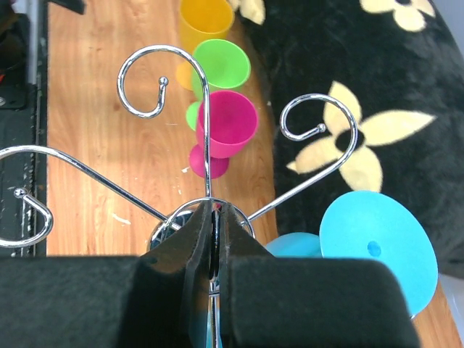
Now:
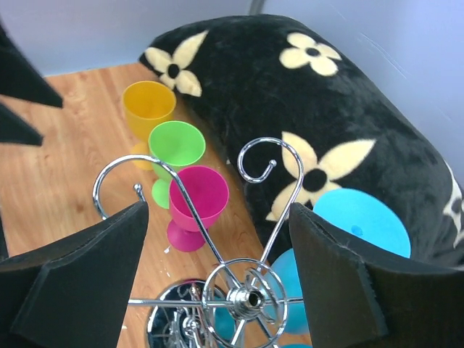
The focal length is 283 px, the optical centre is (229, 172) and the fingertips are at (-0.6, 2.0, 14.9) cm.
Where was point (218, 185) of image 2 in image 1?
[249, 116]
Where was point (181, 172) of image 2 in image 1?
[216, 93]
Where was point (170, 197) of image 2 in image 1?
[198, 116]
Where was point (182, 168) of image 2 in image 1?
[218, 89]
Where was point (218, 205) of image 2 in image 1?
[243, 136]
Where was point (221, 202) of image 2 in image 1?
[247, 134]
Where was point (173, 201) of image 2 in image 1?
[200, 120]
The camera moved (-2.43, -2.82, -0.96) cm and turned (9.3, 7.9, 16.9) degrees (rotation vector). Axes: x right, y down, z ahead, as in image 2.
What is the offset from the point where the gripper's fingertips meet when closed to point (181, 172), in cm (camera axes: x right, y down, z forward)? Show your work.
Same point in image 1: (216, 93)
Lens distortion: small
Without the rotation = (216, 93) rotated by (-9.3, -7.9, -16.9) degrees = (162, 152)
Disparity in y = 152 - 172 = -20 px
Pixels from centre = 152 - 172 = -20 px
Depth = (focal length · move down - pixels from centre · move ahead) / disparity = (283 · (-2.82) - (-20) · (-0.96)) / (-20) = (-798.06 - 19.2) / (-20) = -817.26 / (-20) = 40.9 cm
Right of the camera = (x - centre x) · depth / focal length = (181 - 229) · 40.9 / 283 = -6.9 cm
Down from the camera = (y - centre y) · depth / focal length = (172 - 172) · 40.9 / 283 = 0.0 cm
From the fingertips = (right, down, depth) - fingertips = (-6.9, 0.0, 40.9) - (-0.6, 2.0, 14.9) = (-6.3, -2.0, 26.0) cm
Is that point where the fingertips would close? no
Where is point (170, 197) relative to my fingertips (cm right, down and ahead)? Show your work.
Same point in image 1: (198, 116)
Lens distortion: small
Without the rotation = (198, 116) rotated by (-9.3, -7.9, -16.9) degrees = (150, 178)
Disparity in x = 150 - 170 = -20 px
Pixels from centre = 150 - 229 = -79 px
Depth = (focal length · move right - pixels from centre · move ahead) / disparity = (283 · (-2.43) - (-79) · (-0.96)) / (-20) = (-687.69 - 75.84) / (-20) = -763.53 / (-20) = 38.2 cm
Right of the camera = (x - centre x) · depth / focal length = (170 - 229) · 38.2 / 283 = -8.0 cm
Down from the camera = (y - centre y) · depth / focal length = (197 - 172) · 38.2 / 283 = 3.4 cm
From the fingertips = (right, down, depth) - fingertips = (-8.0, 3.4, 38.2) - (-0.6, 2.0, 14.9) = (-7.4, 1.4, 23.3) cm
Is that point where the fingertips would close? no
